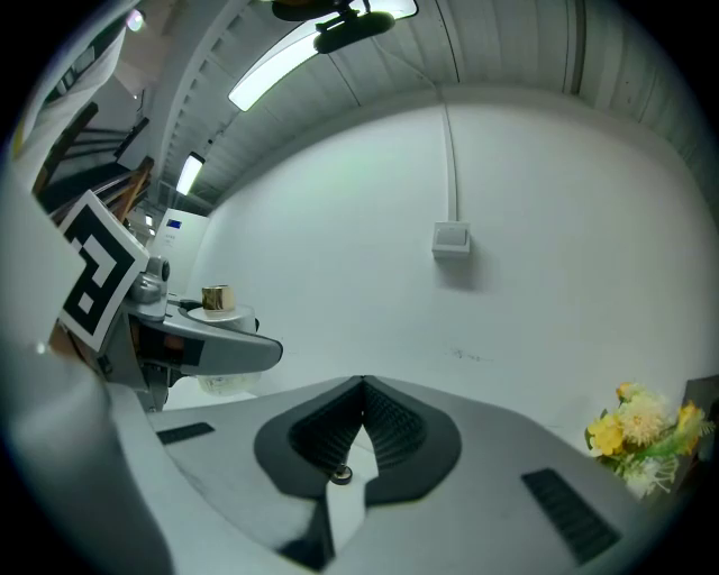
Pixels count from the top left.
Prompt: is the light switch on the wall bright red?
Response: no, the switch is white.

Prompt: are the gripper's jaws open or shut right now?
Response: the gripper looks closed, with its tips together.

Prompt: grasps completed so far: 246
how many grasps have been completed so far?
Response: 246 grasps

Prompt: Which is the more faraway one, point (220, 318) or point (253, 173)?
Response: Point (253, 173)

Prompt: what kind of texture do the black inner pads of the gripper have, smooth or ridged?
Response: ridged

